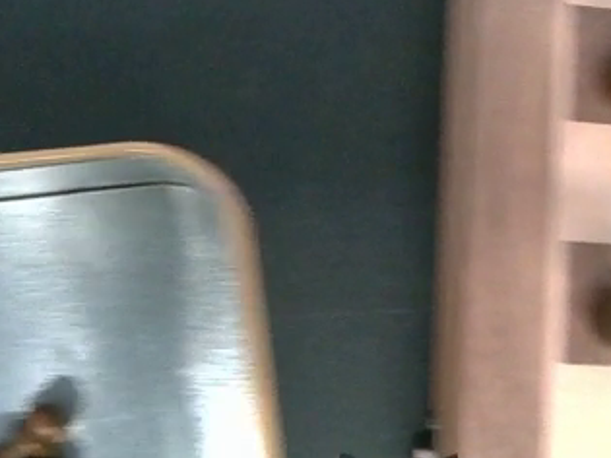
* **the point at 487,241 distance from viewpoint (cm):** 18.4
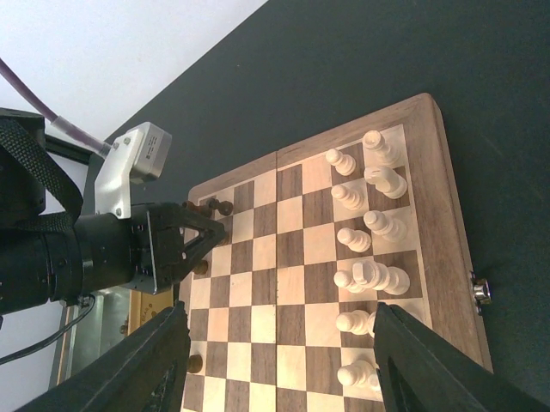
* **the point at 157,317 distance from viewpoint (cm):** 8.2
